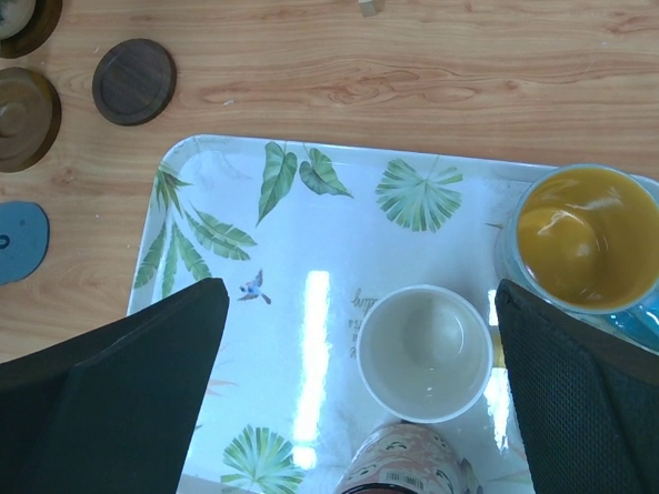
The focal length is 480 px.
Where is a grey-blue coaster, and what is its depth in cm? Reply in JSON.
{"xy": [10, 249], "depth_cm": 47.1}
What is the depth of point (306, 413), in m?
0.392
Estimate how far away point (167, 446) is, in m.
0.108
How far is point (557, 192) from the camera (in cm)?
31.4
